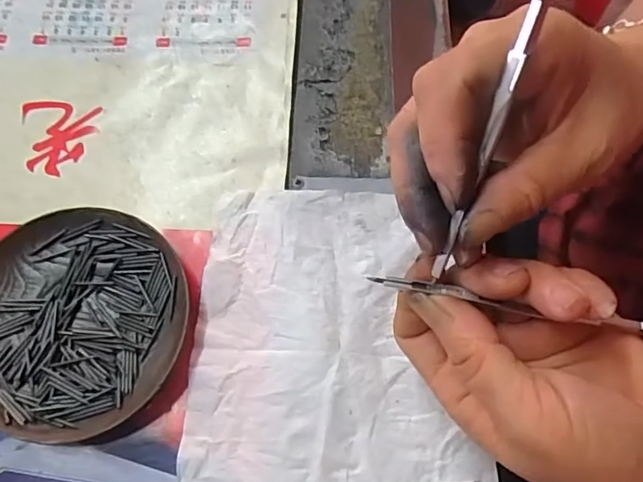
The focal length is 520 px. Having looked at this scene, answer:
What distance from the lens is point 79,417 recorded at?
0.815 ft

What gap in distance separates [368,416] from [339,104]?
183mm

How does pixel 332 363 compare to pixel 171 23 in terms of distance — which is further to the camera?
pixel 171 23

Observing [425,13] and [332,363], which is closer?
[332,363]

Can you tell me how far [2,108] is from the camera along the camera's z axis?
32.5 centimetres

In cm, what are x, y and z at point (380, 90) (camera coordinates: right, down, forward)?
(3.6, -9.4, 32.5)

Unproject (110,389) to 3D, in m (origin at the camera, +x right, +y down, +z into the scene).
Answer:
(-0.103, 0.073, 0.254)

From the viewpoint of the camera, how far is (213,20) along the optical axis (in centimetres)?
34.6

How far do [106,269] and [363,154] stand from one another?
0.16 meters

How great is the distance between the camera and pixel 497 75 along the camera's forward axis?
0.16 meters

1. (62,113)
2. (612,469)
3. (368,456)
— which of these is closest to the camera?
(612,469)

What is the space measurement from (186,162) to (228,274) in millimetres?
76

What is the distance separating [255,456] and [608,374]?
0.511 ft

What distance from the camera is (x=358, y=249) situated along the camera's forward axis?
0.910 feet

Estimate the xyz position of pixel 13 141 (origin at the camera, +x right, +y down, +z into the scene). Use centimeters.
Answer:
(-18.9, -6.1, 31.8)

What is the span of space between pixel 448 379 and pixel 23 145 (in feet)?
0.92

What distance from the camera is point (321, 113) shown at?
320mm

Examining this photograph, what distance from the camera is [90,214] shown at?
283 millimetres

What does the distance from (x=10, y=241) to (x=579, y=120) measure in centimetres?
27.9

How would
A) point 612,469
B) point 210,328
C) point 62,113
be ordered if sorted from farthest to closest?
point 62,113 → point 210,328 → point 612,469

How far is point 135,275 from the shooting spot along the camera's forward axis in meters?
0.28

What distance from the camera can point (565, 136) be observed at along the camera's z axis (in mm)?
182
